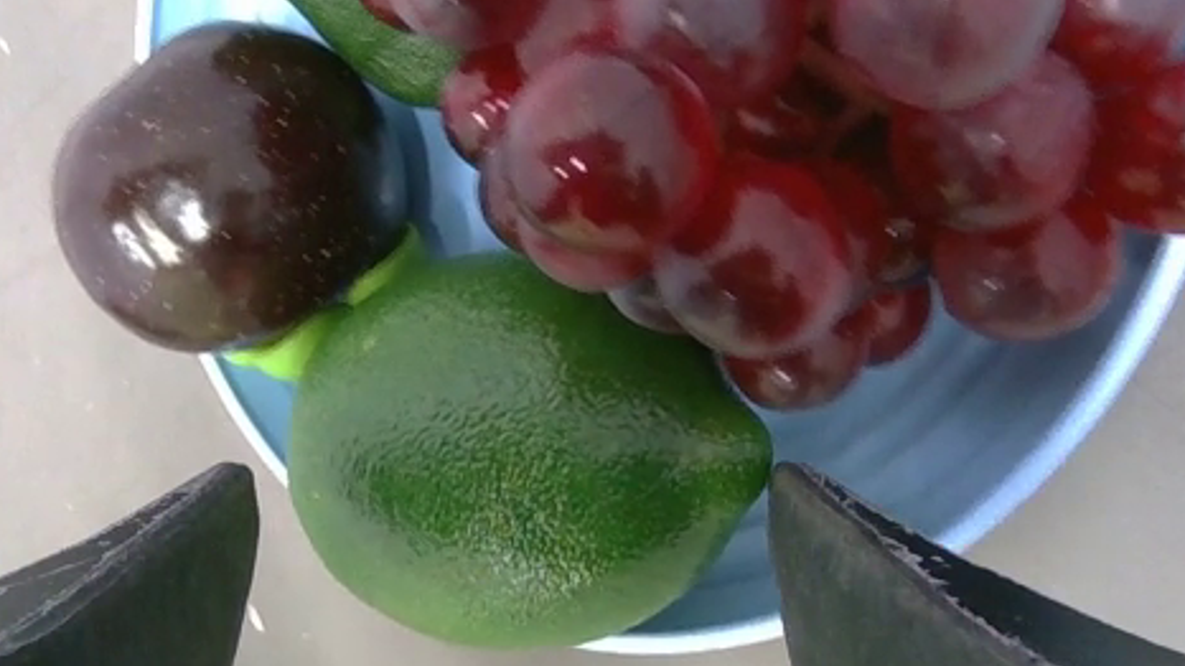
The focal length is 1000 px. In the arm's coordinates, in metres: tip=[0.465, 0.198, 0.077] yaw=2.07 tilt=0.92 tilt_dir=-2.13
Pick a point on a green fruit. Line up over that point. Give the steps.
Green fruit: at (522, 466)
Spot straight below the gripper: (511, 484)
Error right in the image ≈ 0.006 m
Error up in the image ≈ 0.005 m
Image right, in the arm's axes = (cos(yaw), sin(yaw)) = (cos(2.07), sin(2.07)) = (-0.479, 0.878)
Image up, in the arm's axes = (-sin(yaw), cos(yaw)) = (-0.878, -0.479)
Move = error right * image right + error up * image up = 0.006 * (-0.479, 0.878) + 0.005 * (-0.878, -0.479) = (-0.007, 0.003) m
Goal = tip + move = (0.465, 0.198) + (-0.007, 0.003) = (0.458, 0.201) m
Length of the move = sqrt((-0.007)^2 + 0.003^2) = 0.008 m
Lined up before the move (within 0.02 m)? 0.008 < 0.02, so yes
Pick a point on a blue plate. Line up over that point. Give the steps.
Blue plate: at (947, 435)
Spot straight below the gripper: (511, 484)
Error right in the image ≈ 0.054 m
Error up in the image ≈ 0.007 m
Image right, in the arm's axes = (cos(yaw), sin(yaw)) = (cos(2.07), sin(2.07)) = (-0.479, 0.878)
Image up, in the arm's axes = (-sin(yaw), cos(yaw)) = (-0.878, -0.479)
Move = error right * image right + error up * image up = 0.054 * (-0.479, 0.878) + 0.007 * (-0.878, -0.479) = (-0.032, 0.044) m
Goal = tip + move = (0.465, 0.198) + (-0.032, 0.044) = (0.433, 0.242) m
Length of the move = sqrt((-0.032)^2 + 0.044^2) = 0.054 m
Lined up before the move (within 0.02 m)? 0.054 >= 0.02, so no
